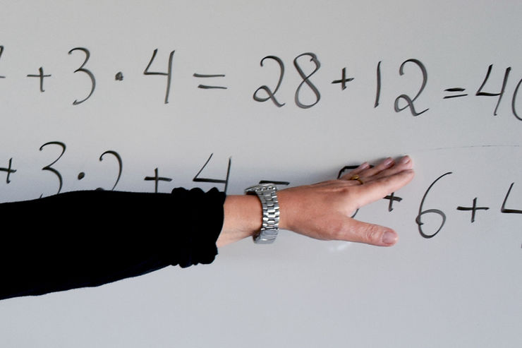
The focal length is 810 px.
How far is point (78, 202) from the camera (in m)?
0.973
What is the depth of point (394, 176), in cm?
98.3
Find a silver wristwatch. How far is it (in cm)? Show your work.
Location: (267, 212)
Endpoints: (264, 183), (269, 243)
Apparent span = √((269 - 264)² + (243 - 183)²) = 60 px
True span ≈ 7.2 cm
Distance = focal length · true span / apparent span = 810 · 7.2 / 60 = 97.2 cm
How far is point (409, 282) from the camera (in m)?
1.037
